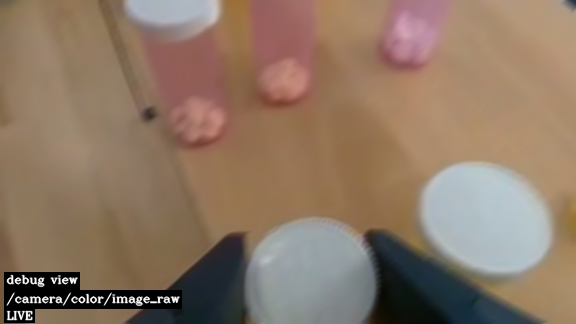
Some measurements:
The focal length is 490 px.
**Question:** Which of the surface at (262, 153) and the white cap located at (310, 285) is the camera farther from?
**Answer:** the surface at (262, 153)

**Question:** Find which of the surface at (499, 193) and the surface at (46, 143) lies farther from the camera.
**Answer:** the surface at (46, 143)

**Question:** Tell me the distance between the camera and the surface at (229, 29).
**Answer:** 9.0 in

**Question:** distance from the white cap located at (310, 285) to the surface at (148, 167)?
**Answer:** 11.5 in

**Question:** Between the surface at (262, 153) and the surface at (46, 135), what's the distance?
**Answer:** 10.4 in

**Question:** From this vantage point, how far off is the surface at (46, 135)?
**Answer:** 14.9 in

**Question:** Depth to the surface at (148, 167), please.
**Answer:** 14.3 in

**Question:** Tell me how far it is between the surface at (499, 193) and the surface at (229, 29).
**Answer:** 6.2 in

